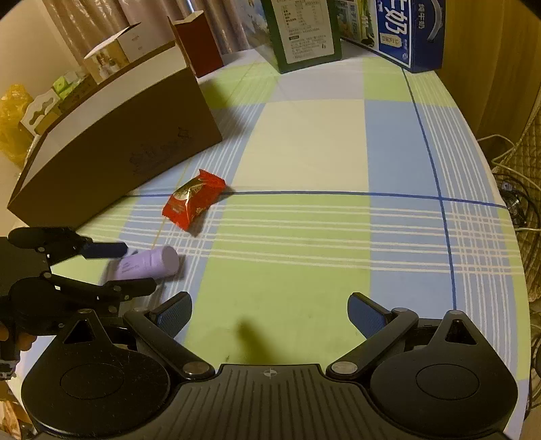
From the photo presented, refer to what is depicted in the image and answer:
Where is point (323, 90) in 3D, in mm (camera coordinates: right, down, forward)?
(82, -218, 336)

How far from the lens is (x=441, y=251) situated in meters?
0.185

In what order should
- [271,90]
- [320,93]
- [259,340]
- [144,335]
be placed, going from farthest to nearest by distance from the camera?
[271,90] → [320,93] → [259,340] → [144,335]

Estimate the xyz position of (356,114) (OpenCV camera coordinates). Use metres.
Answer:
(0.114, -0.157, 0.293)

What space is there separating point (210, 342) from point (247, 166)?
0.194 meters

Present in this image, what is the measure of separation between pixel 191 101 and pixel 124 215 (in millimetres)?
175

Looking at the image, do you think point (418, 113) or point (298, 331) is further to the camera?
point (418, 113)

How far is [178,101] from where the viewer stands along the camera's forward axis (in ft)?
0.822

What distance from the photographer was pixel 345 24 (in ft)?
1.301

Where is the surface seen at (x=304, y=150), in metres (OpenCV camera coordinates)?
(0.040, -0.096, 0.278)

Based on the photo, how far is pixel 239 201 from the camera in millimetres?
264

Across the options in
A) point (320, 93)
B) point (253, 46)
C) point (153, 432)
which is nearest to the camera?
point (153, 432)

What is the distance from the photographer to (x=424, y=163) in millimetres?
233

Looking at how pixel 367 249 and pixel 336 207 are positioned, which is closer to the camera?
pixel 367 249

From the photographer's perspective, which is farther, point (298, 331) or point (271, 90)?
point (271, 90)

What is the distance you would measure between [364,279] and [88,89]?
58.62 inches

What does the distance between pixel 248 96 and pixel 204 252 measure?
0.278 m

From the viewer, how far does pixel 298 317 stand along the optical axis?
19.1 cm

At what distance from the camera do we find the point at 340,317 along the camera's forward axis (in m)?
0.183

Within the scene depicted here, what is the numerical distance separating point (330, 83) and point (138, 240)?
361mm

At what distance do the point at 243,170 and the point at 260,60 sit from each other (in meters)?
0.339

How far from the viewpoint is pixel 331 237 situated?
0.218m

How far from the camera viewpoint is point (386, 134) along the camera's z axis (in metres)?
0.264
